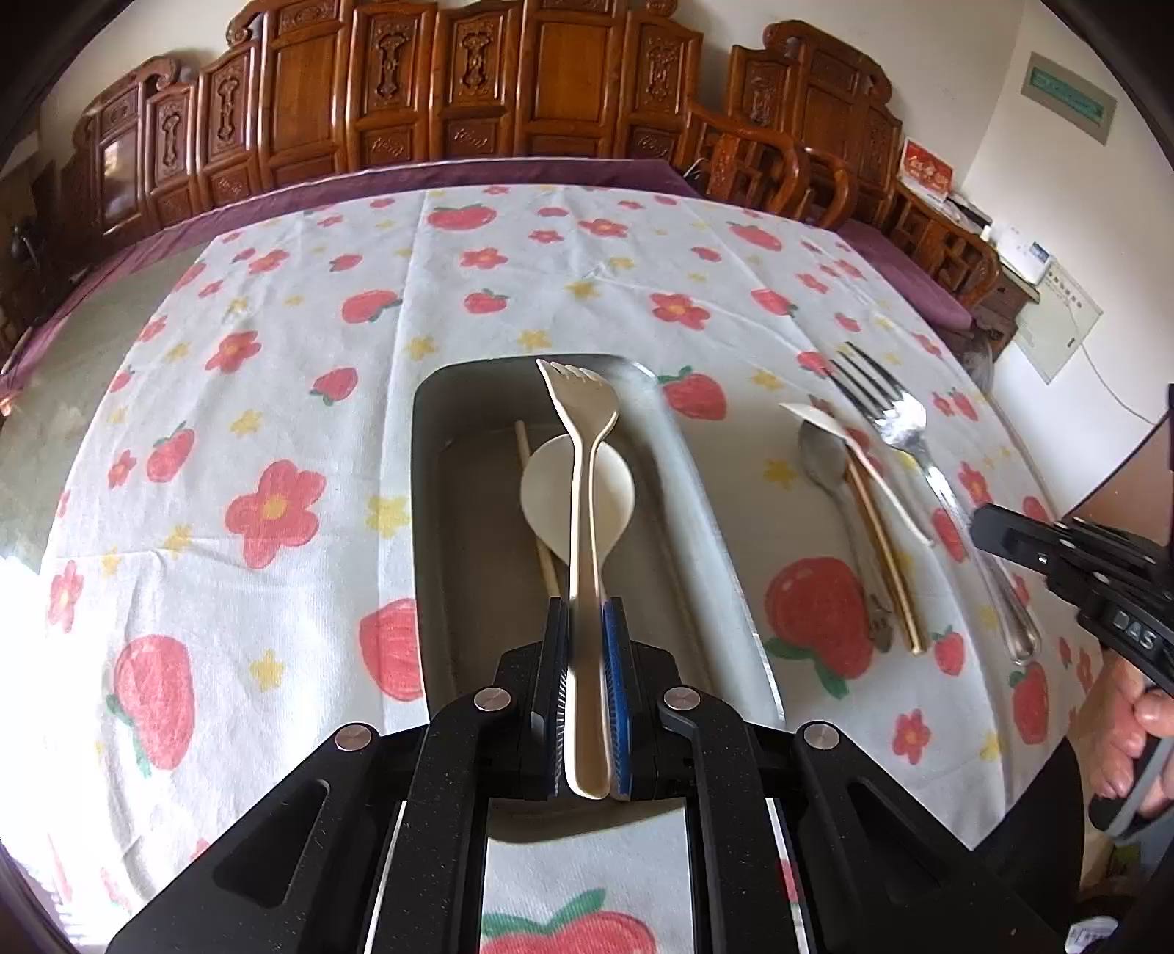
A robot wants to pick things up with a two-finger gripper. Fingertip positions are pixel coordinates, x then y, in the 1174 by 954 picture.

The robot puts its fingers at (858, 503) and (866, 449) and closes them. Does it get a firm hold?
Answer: Yes

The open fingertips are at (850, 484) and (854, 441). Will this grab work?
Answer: Yes

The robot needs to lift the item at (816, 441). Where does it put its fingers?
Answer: [[840, 494], [861, 437]]

